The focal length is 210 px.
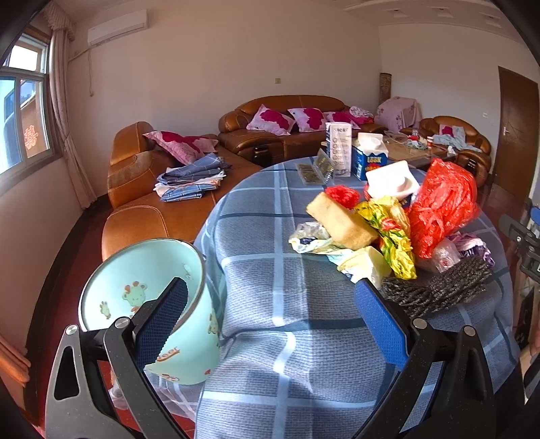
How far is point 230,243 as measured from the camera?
28.1 cm

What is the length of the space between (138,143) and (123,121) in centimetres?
127.8

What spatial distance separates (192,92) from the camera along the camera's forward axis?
2.09 m

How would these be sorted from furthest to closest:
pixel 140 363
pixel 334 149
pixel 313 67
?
pixel 313 67
pixel 334 149
pixel 140 363

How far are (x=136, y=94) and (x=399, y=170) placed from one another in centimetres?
274.8

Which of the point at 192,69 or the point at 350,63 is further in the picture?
the point at 350,63

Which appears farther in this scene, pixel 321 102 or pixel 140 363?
pixel 321 102

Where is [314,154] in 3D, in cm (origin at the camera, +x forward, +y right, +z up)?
(209.3, 46.4, 70.7)

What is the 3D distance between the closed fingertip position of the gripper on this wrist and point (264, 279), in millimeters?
94

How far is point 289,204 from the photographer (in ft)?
1.22

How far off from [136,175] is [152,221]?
1.356 feet

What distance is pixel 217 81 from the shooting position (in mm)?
2157

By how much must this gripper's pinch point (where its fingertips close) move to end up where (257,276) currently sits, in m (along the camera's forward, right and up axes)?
(0.095, -0.015, -0.026)

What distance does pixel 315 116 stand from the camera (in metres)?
2.33

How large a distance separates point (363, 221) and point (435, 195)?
102 mm

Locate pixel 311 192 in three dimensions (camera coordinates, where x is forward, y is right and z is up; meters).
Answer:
(0.409, 0.081, 0.059)

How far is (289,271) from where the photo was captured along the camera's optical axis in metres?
0.23

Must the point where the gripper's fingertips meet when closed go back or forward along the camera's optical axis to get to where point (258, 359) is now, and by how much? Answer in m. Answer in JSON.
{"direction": "forward", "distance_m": 0.038}

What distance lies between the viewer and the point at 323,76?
2.70 meters

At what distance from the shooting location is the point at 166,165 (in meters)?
1.24

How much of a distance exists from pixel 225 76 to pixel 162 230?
2.34 meters

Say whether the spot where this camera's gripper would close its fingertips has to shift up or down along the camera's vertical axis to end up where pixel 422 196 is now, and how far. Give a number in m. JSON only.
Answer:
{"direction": "up", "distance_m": 0.067}

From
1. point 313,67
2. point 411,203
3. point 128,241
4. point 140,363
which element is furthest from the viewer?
point 313,67

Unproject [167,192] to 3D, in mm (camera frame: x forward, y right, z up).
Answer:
(929, -504, 143)

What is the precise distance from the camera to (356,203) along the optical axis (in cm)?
24.4

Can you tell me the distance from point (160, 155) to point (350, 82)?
136.12 inches

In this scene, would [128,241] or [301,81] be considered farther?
[301,81]
